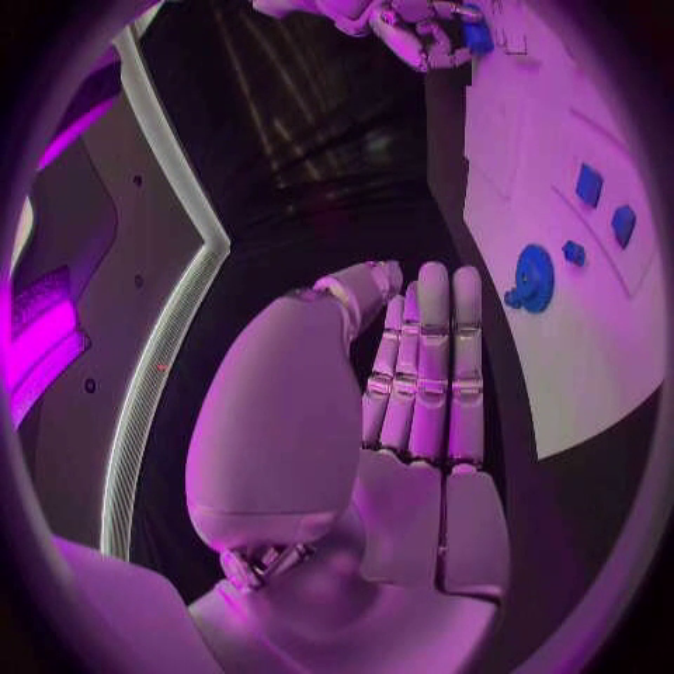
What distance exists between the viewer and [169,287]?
1276 mm

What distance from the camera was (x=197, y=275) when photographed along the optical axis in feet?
4.984

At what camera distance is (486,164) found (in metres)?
0.186

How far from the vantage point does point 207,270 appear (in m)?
1.621

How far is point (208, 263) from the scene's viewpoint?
64.77 inches
